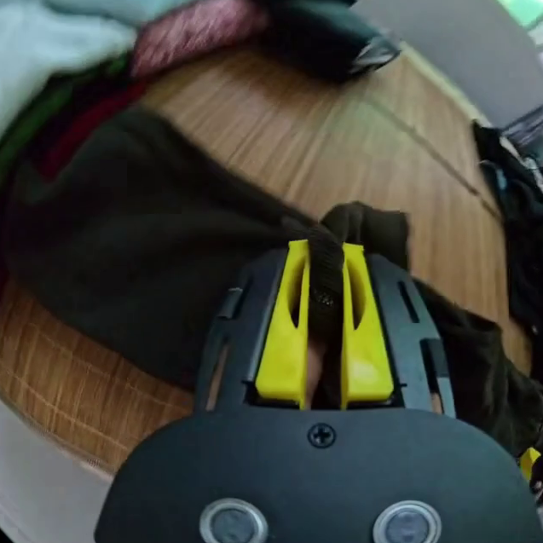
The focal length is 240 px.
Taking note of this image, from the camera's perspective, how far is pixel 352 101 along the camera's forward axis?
0.474m

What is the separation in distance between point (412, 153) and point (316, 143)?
0.948 ft

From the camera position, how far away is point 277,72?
1.403 ft

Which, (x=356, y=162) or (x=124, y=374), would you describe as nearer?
(x=124, y=374)

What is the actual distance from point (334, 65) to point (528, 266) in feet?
2.827

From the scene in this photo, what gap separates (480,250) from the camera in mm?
480

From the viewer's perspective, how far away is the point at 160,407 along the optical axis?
242 millimetres

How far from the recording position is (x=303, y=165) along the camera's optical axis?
0.379 metres

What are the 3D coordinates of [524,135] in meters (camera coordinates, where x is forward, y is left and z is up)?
(1.164, -2.327, 1.273)

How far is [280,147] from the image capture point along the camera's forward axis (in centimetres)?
37.7

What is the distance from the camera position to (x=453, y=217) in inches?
18.54

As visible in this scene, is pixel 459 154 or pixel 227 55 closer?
pixel 227 55

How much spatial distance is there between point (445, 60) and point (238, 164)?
2286 mm

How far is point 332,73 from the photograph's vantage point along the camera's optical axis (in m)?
0.434

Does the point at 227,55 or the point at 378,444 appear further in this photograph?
the point at 227,55

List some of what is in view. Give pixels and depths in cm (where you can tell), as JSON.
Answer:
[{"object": "bamboo mat", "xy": [318, 130], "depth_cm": 41.1}, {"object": "black pants", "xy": [130, 241]}]

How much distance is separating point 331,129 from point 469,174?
0.554 m

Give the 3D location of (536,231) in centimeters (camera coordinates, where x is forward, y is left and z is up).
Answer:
(48.8, -91.0, 11.9)
